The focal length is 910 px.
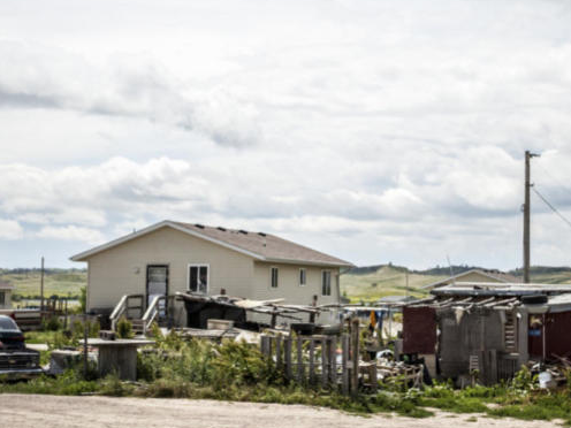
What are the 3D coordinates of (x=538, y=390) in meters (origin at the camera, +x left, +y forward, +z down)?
(-6.15, 21.94, 4.30)

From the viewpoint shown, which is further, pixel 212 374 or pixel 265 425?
pixel 212 374

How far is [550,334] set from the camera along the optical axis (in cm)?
2709

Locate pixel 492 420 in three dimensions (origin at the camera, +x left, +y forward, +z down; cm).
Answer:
(-430, 1882, 430)

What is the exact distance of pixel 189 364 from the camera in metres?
24.2

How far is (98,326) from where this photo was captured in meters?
36.1

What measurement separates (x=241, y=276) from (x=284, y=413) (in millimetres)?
22128

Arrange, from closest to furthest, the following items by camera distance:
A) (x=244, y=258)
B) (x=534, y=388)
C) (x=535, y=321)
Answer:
1. (x=534, y=388)
2. (x=535, y=321)
3. (x=244, y=258)

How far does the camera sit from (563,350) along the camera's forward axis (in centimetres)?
2684

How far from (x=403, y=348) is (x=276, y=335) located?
593 cm

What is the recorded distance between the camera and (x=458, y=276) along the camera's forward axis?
6250 cm

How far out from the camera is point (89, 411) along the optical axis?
64.2 feet

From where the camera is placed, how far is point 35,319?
48.3 meters

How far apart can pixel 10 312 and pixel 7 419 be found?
29.1 meters

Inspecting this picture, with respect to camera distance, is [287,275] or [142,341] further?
[287,275]

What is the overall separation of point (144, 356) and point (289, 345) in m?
5.57

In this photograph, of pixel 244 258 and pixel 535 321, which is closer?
pixel 535 321

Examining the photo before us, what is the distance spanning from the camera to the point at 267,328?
3640 centimetres

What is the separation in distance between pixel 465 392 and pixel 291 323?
43.1 feet

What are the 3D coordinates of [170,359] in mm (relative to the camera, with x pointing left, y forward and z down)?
(3203, 25822, 4089)

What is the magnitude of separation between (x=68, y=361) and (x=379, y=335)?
10.1 m

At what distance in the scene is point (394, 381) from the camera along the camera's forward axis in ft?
75.3

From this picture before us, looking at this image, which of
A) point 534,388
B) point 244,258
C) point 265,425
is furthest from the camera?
point 244,258
